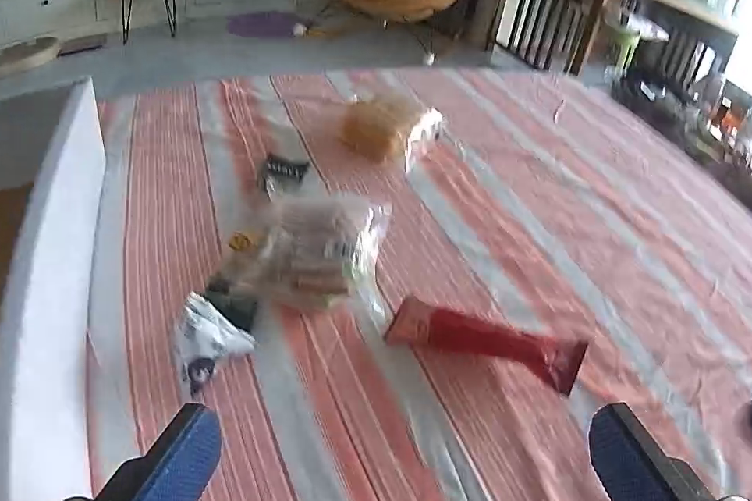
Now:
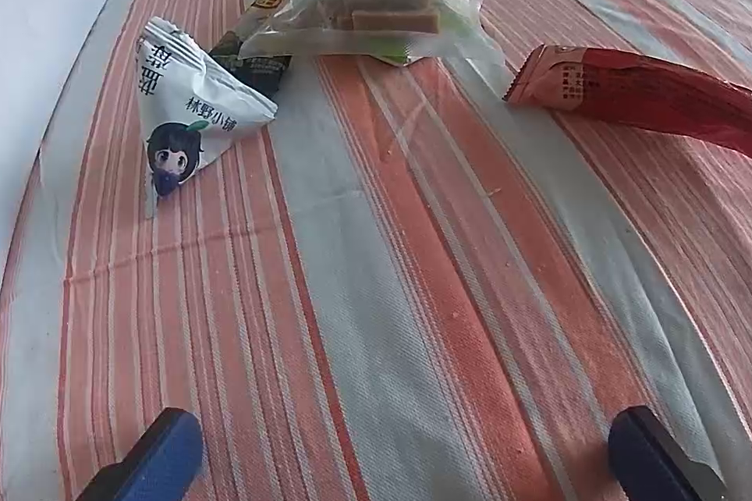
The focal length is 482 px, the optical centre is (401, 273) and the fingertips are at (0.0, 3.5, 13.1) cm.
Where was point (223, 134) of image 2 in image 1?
[225, 357]
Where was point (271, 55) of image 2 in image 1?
[247, 298]
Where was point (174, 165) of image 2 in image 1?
[202, 377]
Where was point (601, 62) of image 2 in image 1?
[440, 322]
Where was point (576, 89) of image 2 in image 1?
[425, 336]
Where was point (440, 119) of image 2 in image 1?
[346, 351]
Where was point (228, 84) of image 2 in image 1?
[229, 331]
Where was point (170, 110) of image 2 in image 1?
[202, 349]
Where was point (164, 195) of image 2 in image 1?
[195, 391]
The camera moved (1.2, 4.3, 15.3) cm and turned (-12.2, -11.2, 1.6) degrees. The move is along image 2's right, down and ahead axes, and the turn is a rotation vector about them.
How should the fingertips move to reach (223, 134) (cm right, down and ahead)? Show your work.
In image 1: (225, 357)
Lens distortion: too large to triangulate
Estimated depth ≈ 15.9 cm
Right of the camera ≈ -6.4 cm
Down from the camera ≈ -5.0 cm
From the fingertips = (right, down, depth) - fingertips = (-6.4, -5.0, 15.9) - (0.0, 3.5, 13.1) = (-6.4, -8.5, 2.8) cm
Between the fingers? no
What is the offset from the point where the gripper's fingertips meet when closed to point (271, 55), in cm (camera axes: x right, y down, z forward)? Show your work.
In image 1: (247, 298)
Lens distortion: too large to triangulate
Estimated depth ≈ 18.4 cm
Right of the camera ≈ -5.5 cm
Down from the camera ≈ -9.2 cm
From the fingertips = (right, down, depth) - fingertips = (-5.5, -9.2, 18.4) - (0.0, 3.5, 13.1) = (-5.5, -12.7, 5.3) cm
Between the fingers? no
